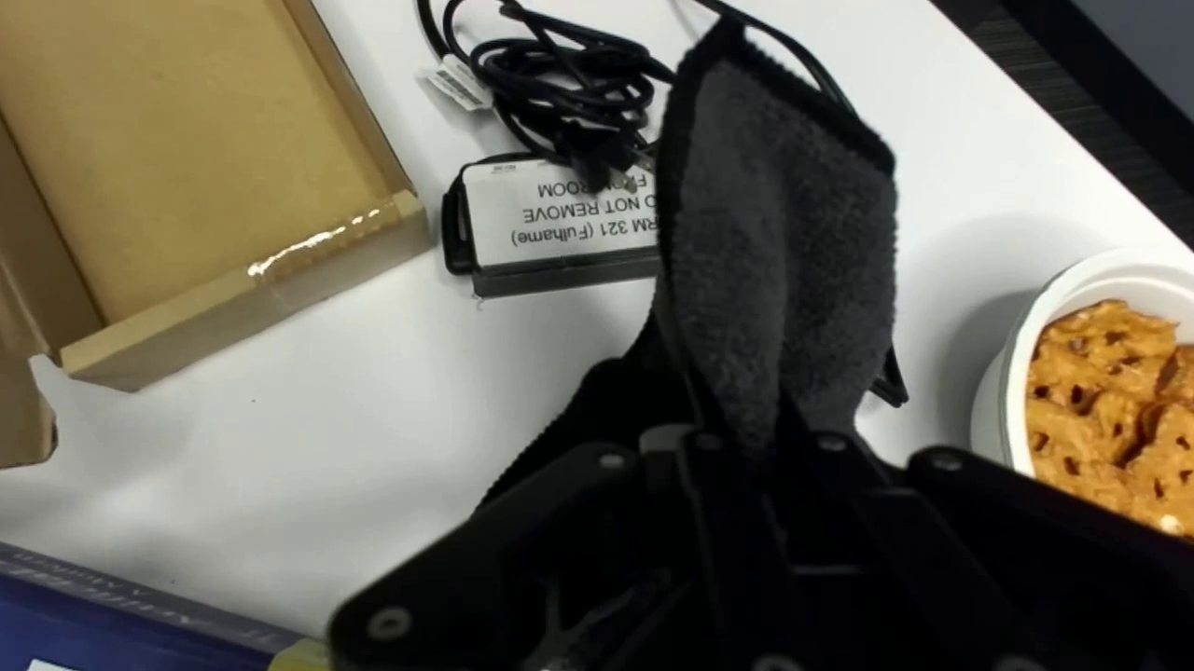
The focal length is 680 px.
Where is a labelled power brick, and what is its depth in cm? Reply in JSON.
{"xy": [541, 236], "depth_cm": 26.3}
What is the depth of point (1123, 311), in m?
0.296
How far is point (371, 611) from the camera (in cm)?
8.5
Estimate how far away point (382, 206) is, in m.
0.236
